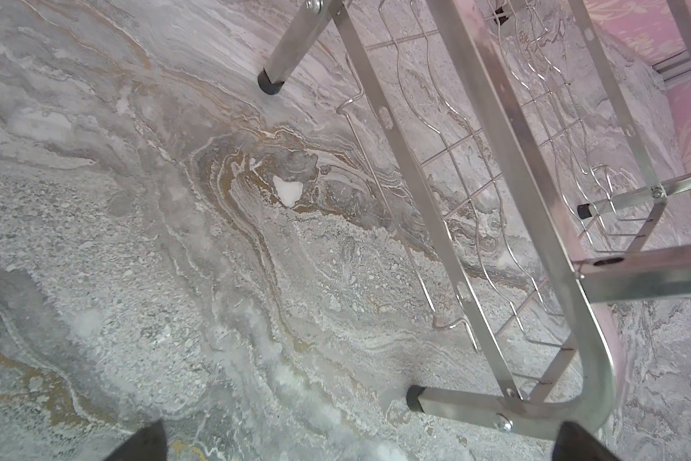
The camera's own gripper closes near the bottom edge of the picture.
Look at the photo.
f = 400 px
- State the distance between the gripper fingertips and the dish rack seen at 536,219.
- Looks like 10.1 cm.
